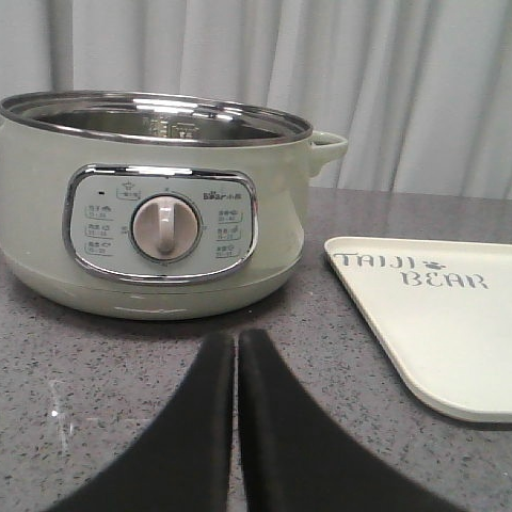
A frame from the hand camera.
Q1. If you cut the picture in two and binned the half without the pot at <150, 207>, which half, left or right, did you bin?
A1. right

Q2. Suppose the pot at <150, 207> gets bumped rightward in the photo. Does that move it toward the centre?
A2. yes

